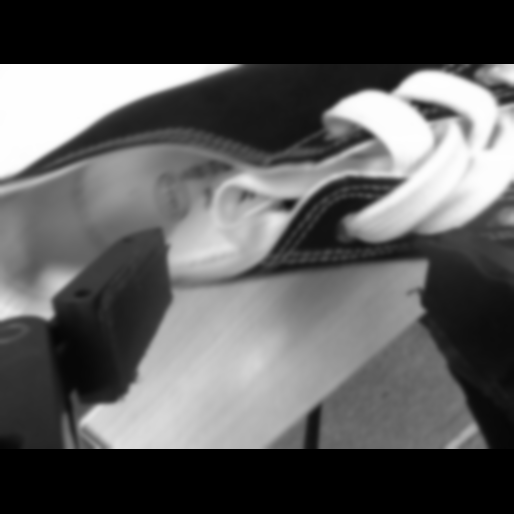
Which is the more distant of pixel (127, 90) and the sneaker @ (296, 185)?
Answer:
Pixel (127, 90)
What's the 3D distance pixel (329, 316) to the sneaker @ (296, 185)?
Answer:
About 75 mm
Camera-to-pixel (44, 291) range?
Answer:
About 123 mm
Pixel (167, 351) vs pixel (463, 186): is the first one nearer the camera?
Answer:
Nope
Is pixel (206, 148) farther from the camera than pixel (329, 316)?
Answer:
Nope
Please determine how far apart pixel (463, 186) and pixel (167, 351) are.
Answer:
About 149 mm
